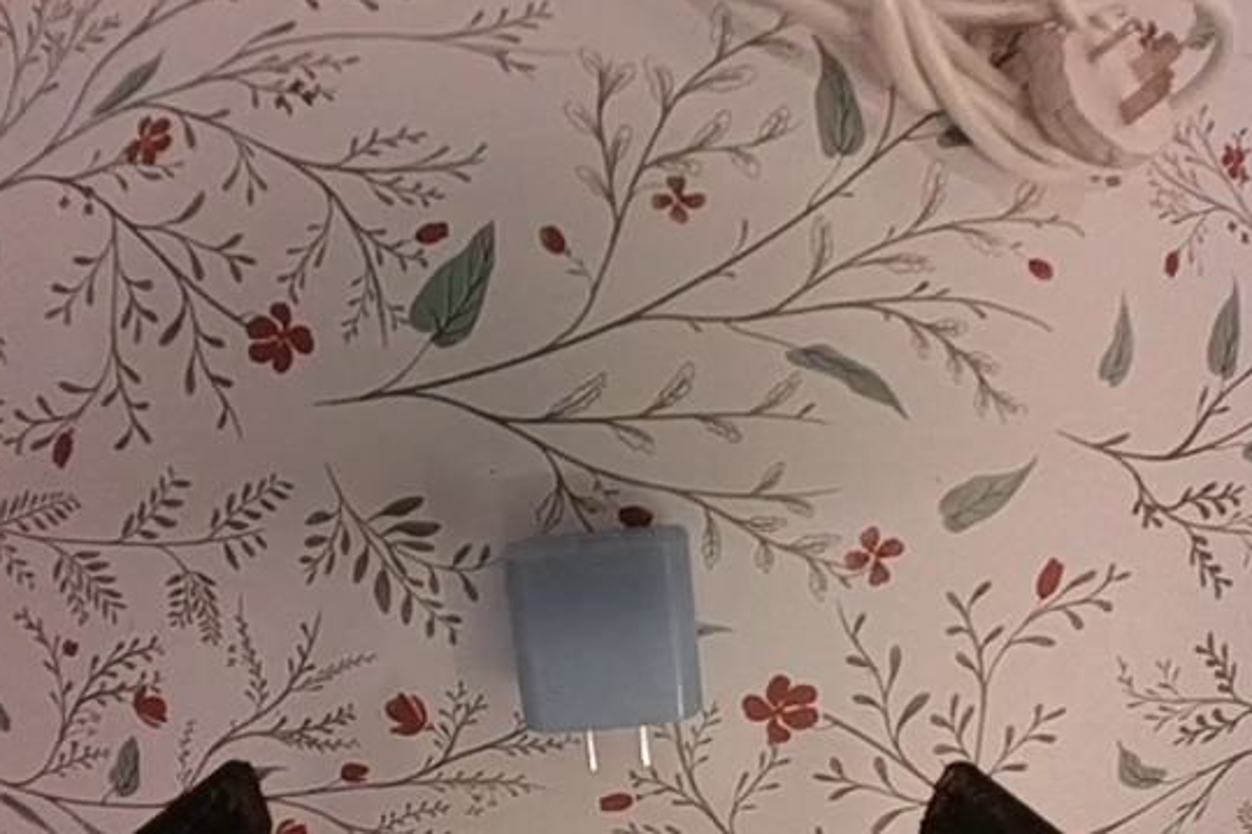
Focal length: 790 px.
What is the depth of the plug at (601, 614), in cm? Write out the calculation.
Physical size ≈ 4.5 cm
Opposite edges: (594, 532), (611, 729)
Apparent size = √((611 - 594)² + (729 - 532)²) = 198 px
Depth = focal length × physical size / apparent size = 790 × 4.5 / 198 = 18.0 cm
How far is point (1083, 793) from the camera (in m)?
0.189
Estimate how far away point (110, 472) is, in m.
0.198
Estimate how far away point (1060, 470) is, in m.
0.190
